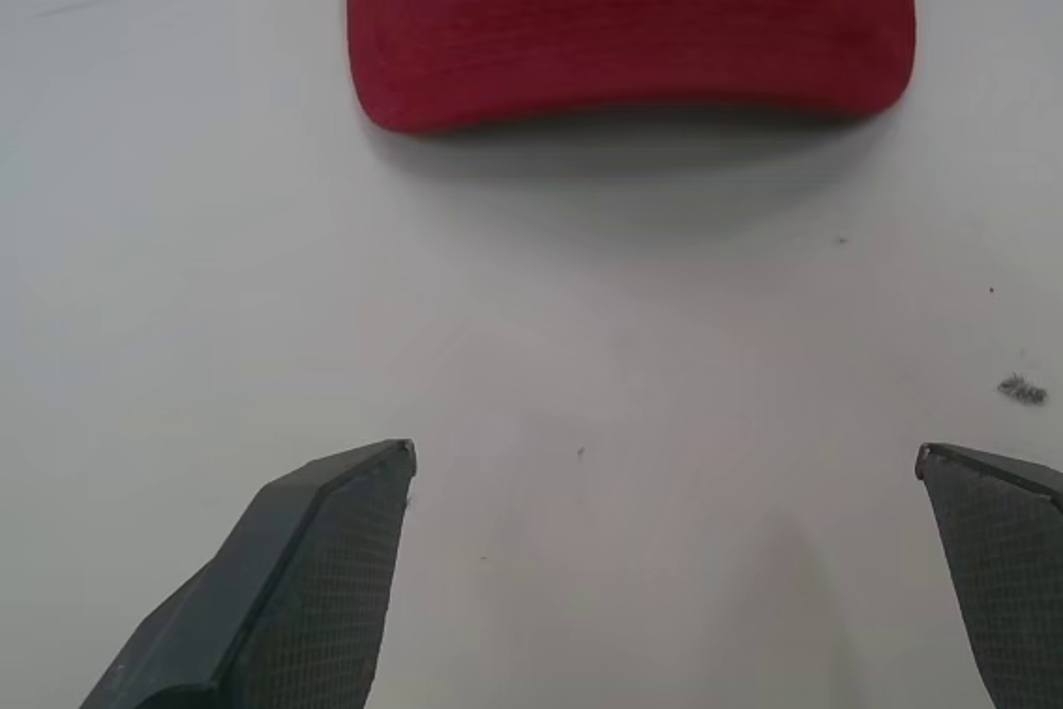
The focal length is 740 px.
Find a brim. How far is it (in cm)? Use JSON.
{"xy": [460, 40], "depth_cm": 16.6}
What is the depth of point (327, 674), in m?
0.07
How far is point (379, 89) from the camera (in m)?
0.18
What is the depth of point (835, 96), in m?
0.17
